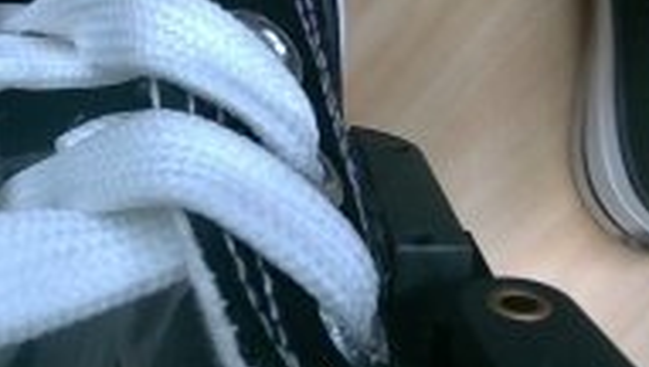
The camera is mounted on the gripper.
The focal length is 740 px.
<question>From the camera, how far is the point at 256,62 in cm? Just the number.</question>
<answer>8.1</answer>
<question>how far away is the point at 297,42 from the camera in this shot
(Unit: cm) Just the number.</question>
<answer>8.7</answer>
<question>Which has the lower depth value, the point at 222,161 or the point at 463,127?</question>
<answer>point at 222,161</answer>
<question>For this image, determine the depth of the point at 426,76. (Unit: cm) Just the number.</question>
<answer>28.9</answer>
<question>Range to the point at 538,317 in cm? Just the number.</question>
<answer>7.8</answer>
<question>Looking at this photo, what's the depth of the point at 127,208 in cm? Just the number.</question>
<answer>7.5</answer>
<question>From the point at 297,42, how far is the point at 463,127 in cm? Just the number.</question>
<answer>20.8</answer>
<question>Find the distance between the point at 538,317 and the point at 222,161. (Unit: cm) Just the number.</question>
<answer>3.6</answer>
